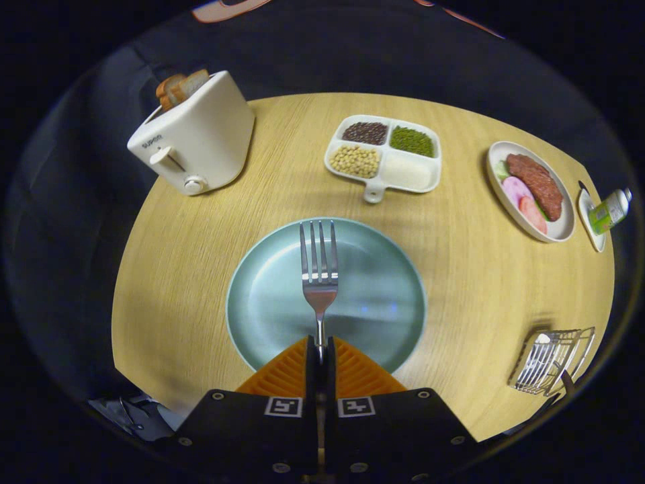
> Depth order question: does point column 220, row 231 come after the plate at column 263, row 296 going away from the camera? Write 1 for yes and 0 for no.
1
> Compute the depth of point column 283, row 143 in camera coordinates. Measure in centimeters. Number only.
35.6
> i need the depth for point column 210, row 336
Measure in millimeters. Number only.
240
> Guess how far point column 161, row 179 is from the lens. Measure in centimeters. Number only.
37.8
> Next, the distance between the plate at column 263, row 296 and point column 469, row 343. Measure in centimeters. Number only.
25.4
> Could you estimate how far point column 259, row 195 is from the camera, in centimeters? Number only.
31.4
